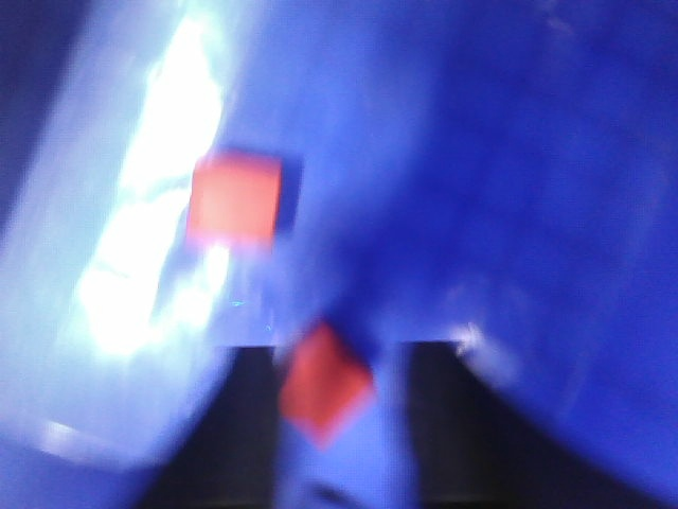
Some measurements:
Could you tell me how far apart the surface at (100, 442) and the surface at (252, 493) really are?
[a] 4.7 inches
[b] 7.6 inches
b
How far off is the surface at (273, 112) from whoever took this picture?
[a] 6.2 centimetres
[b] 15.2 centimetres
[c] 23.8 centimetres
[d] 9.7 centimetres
c
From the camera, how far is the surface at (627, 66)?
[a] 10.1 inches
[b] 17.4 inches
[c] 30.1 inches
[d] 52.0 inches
a
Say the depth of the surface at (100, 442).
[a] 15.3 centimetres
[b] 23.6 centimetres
b
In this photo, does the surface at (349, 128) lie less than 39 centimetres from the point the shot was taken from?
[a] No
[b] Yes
b
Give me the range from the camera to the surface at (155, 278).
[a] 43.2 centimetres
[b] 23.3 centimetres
b
